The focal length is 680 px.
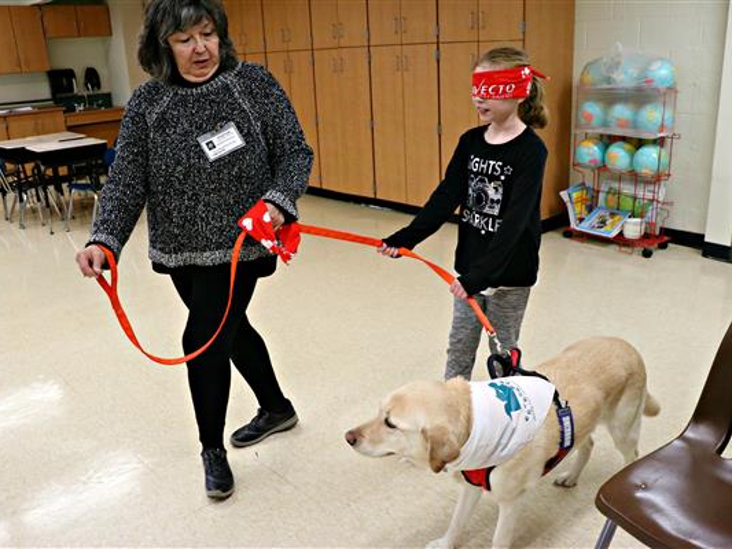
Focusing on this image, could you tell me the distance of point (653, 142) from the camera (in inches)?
184

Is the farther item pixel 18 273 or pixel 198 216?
pixel 18 273

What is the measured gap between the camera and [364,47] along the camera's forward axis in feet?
20.0

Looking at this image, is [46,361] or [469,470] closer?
[469,470]

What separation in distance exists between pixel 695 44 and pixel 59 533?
4.53 m

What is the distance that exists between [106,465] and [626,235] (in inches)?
147

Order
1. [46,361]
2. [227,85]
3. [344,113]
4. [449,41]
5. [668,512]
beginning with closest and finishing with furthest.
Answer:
[668,512]
[227,85]
[46,361]
[449,41]
[344,113]

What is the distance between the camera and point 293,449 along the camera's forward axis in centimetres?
258

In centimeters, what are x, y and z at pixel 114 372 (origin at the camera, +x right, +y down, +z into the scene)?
(-122, 48, 333)

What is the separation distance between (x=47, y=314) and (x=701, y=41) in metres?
4.50

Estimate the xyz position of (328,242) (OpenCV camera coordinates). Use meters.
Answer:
(-0.30, -0.26, 5.46)

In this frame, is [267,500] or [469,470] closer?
[469,470]

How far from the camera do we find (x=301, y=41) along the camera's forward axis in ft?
22.1

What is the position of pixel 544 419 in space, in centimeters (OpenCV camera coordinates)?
(45, 36, 170)

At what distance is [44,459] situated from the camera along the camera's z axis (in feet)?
8.60

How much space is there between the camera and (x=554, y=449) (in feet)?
5.67

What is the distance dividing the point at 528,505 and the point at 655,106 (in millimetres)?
3322

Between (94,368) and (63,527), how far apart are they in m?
1.27

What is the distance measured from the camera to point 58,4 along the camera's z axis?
8.88 m

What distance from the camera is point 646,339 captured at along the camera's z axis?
3364mm

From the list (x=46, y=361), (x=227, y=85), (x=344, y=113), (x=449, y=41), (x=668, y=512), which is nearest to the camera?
(x=668, y=512)

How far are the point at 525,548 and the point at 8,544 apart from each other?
1602mm

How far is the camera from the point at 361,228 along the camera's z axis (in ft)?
19.4
